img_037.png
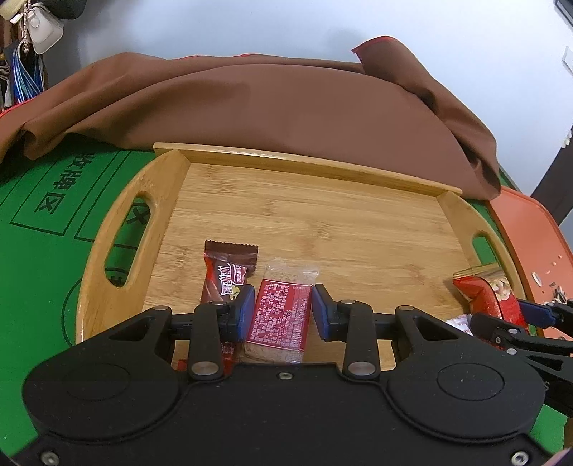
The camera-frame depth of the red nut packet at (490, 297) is 163 mm.
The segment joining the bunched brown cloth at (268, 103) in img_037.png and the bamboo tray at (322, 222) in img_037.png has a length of 147 mm.
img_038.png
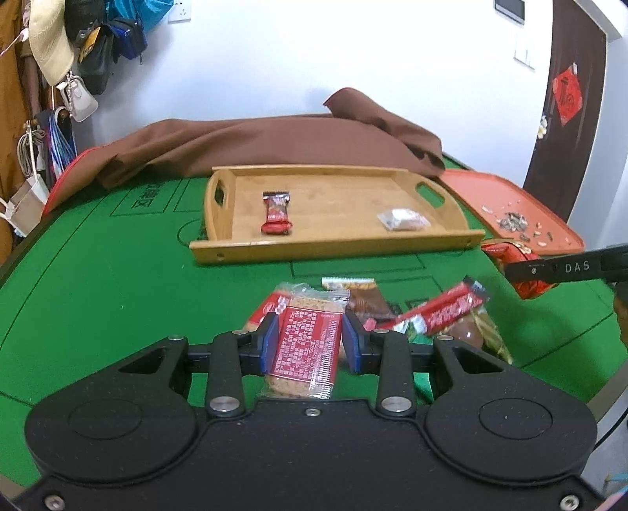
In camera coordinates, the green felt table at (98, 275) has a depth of 267 mm.
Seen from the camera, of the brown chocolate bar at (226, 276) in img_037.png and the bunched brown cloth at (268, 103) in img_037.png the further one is the bunched brown cloth.
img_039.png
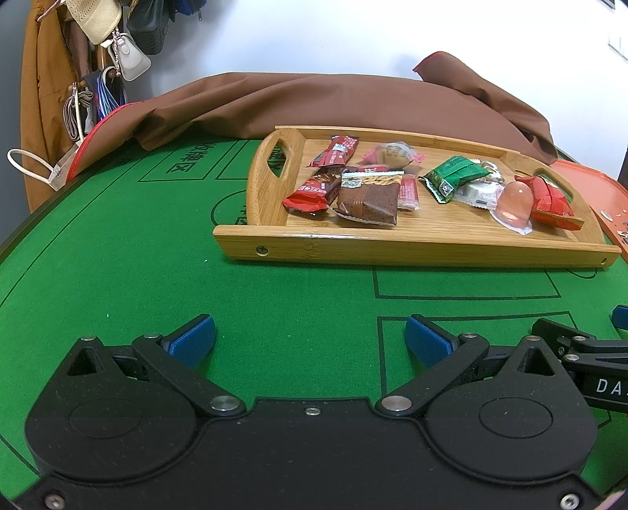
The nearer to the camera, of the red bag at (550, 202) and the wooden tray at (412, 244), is the wooden tray.
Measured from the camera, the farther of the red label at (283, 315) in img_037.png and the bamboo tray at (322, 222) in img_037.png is the bamboo tray.
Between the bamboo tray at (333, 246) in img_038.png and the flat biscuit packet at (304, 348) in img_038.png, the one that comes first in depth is the flat biscuit packet.
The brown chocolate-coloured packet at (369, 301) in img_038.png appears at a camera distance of 254 mm.
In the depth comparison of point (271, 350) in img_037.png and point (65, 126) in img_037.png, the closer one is point (271, 350) in img_037.png.
